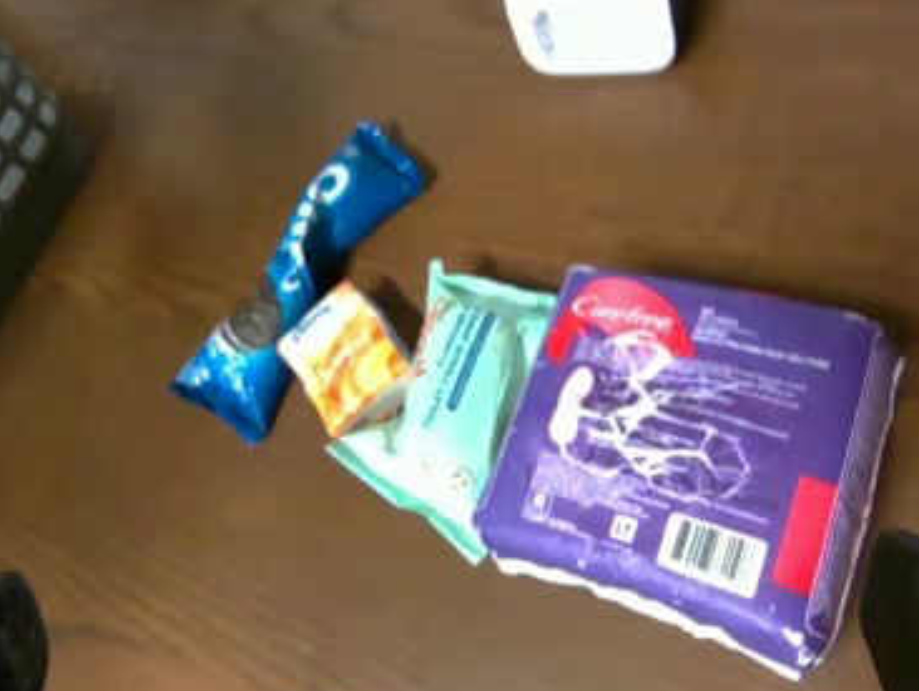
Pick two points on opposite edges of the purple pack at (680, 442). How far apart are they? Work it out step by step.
Physical size ≈ 12.4 cm
Opposite edges: (527, 385), (868, 513)
Size in the image = √((868 - 527)² + (513 - 385)²) = 364 px
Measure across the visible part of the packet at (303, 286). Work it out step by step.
Physical size ≈ 17.6 cm
Opposite edges: (217, 412), (398, 150)
Size in the image = √((398 - 217)² + (412 - 150)²) = 318 px
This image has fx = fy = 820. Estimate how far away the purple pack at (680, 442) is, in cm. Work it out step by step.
Distance from the camera = focal length · physical size / size in the image = 820 · 12.4 / 364 = 27.9 cm
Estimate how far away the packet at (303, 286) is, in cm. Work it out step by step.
Distance from the camera = focal length · physical size / size in the image = 820 · 17.6 / 318 = 45.4 cm
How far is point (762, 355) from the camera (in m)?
0.285
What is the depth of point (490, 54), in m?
0.490
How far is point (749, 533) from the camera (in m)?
0.262
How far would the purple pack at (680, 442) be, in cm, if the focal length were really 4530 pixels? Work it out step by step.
Distance from the camera = focal length · physical size / size in the image = 4530 · 12.4 / 364 = 154.3 cm
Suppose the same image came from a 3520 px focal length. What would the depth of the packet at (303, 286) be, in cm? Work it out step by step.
Distance from the camera = focal length · physical size / size in the image = 3520 · 17.6 / 318 = 194.8 cm
